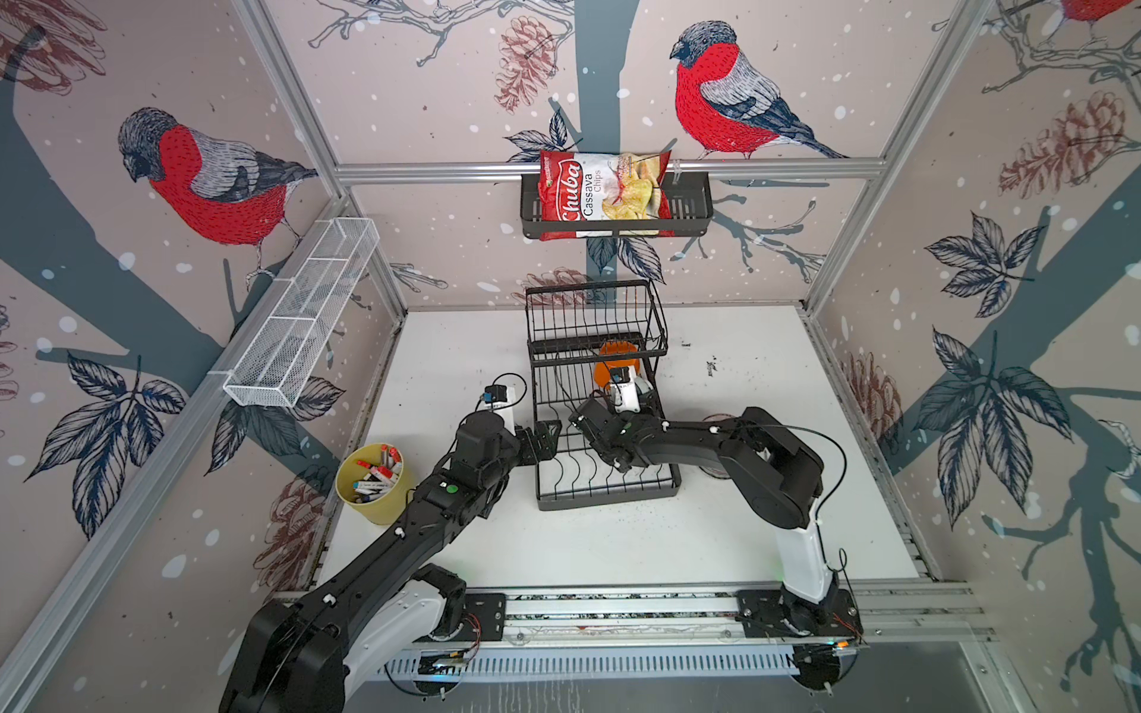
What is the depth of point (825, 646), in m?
0.72
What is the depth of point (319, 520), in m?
0.91
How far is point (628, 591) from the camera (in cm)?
78.6
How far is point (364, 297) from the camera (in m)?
1.09
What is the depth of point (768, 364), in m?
1.11
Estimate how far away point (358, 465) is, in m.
0.78
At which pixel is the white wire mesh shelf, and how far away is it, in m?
(335, 258), 0.902 m
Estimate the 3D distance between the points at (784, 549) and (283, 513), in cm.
86.3
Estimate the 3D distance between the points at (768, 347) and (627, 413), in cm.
54.1
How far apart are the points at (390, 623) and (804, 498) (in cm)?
53.7
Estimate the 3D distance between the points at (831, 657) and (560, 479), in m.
0.55
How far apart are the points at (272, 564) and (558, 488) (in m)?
0.53
